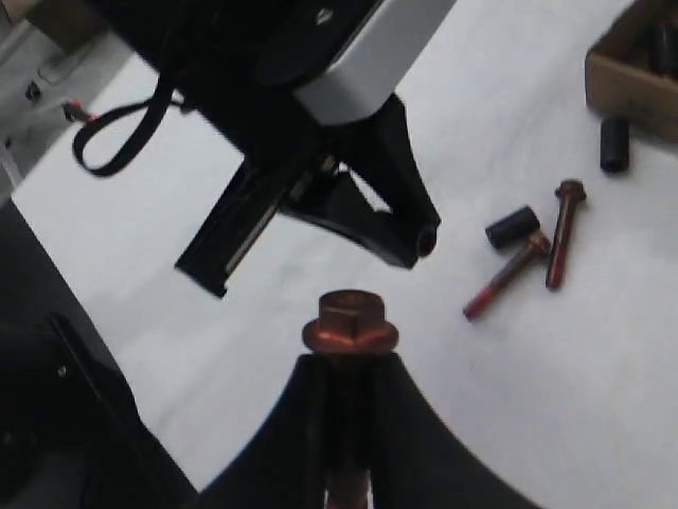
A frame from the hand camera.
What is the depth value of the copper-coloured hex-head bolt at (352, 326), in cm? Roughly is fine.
approximately 10 cm
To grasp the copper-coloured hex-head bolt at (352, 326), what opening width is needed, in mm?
approximately 17 mm
